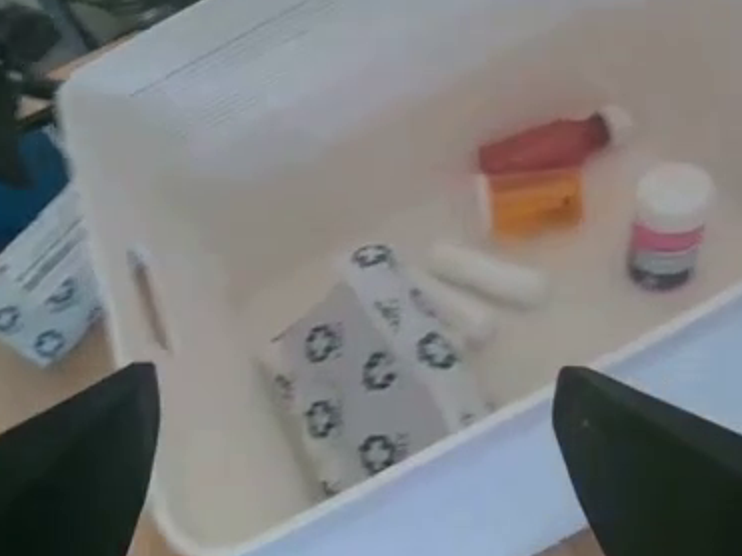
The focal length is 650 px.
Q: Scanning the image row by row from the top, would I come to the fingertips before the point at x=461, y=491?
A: yes
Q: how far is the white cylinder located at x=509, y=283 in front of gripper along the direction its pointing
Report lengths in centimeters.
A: 31.5 centimeters
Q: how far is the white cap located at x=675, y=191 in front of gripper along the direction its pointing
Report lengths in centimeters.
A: 26.3 centimeters
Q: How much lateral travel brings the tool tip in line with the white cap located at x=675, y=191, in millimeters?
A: 203 millimeters to the right
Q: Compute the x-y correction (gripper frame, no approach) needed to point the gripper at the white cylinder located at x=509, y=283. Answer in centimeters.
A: 13.4 centimeters to the right, 8.9 centimeters down
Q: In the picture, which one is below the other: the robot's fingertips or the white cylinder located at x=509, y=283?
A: the robot's fingertips
